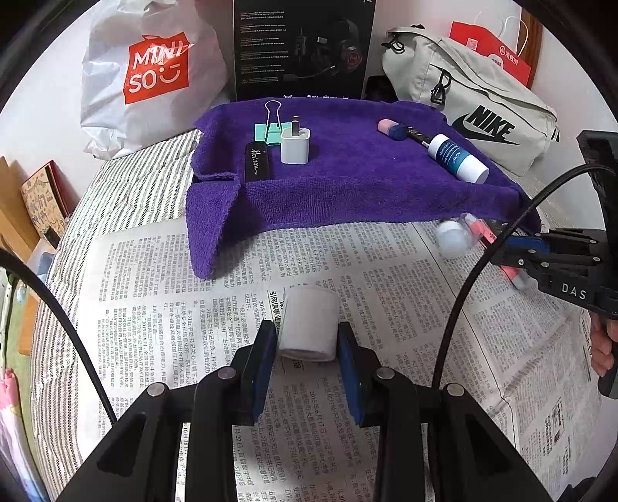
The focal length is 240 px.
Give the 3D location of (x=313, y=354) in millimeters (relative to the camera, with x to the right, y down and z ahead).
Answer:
(4, 39, 104)

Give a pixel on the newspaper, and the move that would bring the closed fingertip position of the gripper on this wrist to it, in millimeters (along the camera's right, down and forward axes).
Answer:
(154, 278), offset (-102, -28, 7)

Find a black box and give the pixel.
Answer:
(303, 46)

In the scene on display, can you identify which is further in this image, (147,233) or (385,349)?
(147,233)

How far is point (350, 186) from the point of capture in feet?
0.483

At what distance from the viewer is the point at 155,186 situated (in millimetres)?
199

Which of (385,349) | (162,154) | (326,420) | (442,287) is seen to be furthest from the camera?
(162,154)

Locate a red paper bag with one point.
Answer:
(491, 50)

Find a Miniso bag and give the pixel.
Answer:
(154, 73)

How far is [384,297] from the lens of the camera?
141 mm

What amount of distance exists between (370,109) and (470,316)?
0.297 meters

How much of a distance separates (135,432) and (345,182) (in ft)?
0.545

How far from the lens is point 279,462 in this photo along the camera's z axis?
3.31 inches

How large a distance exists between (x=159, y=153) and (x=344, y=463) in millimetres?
359

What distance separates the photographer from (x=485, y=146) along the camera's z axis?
0.284 metres

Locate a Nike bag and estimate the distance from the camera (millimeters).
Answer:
(475,104), 235 millimeters

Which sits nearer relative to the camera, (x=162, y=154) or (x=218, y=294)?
(x=218, y=294)

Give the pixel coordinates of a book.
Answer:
[42, 197]

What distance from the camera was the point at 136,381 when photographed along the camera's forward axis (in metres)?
0.099

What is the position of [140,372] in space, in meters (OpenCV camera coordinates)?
(-0.095, 0.060, 0.103)

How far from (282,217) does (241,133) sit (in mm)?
162

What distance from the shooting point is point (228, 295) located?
0.449 feet

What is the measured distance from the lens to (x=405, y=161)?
23.2 centimetres
